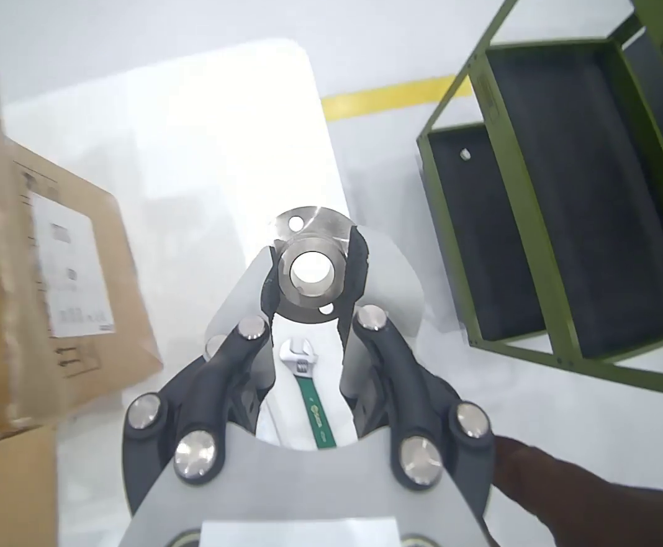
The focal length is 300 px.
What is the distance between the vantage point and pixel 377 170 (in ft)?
3.426

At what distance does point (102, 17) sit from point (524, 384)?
213.5 cm

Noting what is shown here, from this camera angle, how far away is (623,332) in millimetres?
582

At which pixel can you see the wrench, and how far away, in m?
(304,371), 0.352 m

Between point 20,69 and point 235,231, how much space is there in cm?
150.0

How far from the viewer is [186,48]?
3.433 feet

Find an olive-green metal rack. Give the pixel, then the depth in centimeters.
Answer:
[549, 185], 61.3 centimeters

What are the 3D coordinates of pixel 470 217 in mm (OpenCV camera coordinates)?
(420, -168, 904)

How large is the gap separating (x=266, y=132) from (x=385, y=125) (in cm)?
82.2

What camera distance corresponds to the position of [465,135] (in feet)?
3.018

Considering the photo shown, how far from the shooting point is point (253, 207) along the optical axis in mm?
372

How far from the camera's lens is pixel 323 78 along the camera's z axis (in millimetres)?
1073

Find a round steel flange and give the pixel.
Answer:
[313, 216]

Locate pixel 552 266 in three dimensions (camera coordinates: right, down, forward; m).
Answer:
(0.401, -0.011, 0.542)

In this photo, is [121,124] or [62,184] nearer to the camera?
[62,184]

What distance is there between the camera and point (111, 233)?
0.324 metres

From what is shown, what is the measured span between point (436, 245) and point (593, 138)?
19.85 inches

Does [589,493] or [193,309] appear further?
[589,493]

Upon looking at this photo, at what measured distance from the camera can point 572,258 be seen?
1.972ft

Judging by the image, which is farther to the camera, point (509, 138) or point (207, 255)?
point (509, 138)
